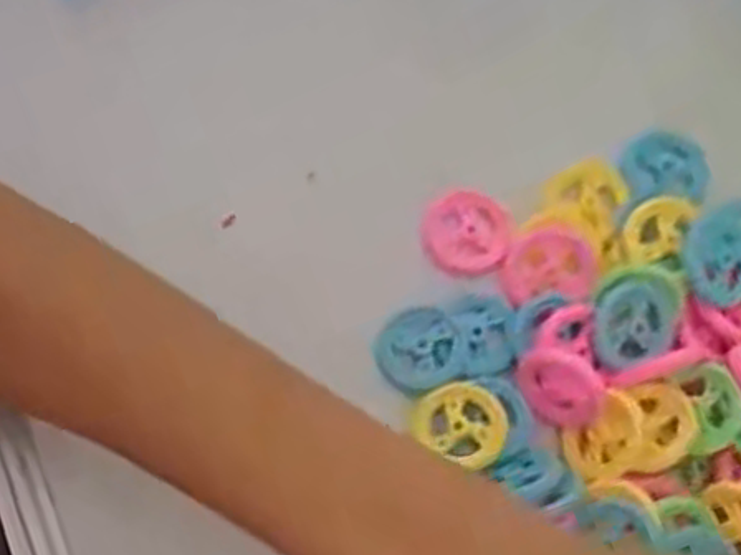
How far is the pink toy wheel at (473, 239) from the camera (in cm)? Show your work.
Edge pixels: (419, 232), (515, 232)
Physical size: about 3.3 cm
Size in the image = 515 - 419 = 96 px
Focal length: about 1040 px
Depth = focal length * physical size / size in the image = 1040 * 3.3 / 96 = 35.8 cm
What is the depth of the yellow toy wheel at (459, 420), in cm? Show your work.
Edge pixels: (414, 403), (504, 450)
Physical size: about 3.3 cm
Size in the image = sqrt((504 - 414)^2 + (450 - 403)^2) = 102 px
Depth = focal length * physical size / size in the image = 1040 * 3.3 / 102 = 33.6 cm
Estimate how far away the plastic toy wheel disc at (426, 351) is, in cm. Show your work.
Edge pixels: (377, 366), (460, 332)
Physical size: about 3.0 cm
Size in the image = sqrt((460 - 377)^2 + (366 - 332)^2) = 90 px
Depth = focal length * physical size / size in the image = 1040 * 3.0 / 90 = 34.7 cm
